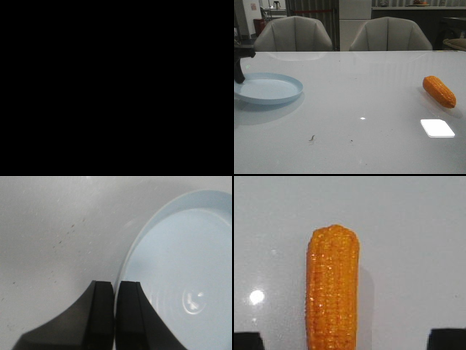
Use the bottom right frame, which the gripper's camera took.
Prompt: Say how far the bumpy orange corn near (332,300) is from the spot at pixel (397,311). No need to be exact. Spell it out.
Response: Seven centimetres

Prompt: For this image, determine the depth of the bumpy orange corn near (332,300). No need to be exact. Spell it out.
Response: Thirty-two centimetres

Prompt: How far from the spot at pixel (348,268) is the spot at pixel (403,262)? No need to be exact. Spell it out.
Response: Seven centimetres

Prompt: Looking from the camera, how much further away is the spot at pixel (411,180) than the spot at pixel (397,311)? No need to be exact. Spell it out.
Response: Nine centimetres

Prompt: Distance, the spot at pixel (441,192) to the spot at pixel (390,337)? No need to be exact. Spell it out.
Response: Seventeen centimetres

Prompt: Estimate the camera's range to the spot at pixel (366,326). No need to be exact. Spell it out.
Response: Thirty-five centimetres

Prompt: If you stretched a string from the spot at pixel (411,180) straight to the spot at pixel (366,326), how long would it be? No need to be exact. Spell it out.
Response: Eighteen centimetres

